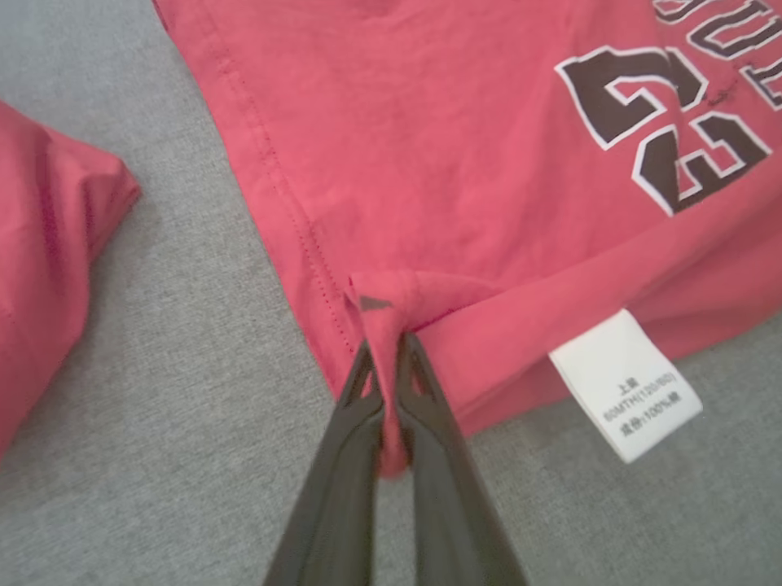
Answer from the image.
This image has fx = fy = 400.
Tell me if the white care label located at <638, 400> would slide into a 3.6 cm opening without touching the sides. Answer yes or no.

Yes.

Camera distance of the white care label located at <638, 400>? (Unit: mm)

The depth is 99 mm.

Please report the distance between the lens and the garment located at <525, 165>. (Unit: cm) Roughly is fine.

The depth is 15 cm.

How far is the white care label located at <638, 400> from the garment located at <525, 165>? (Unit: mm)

Roughly 95 mm in a straight line.

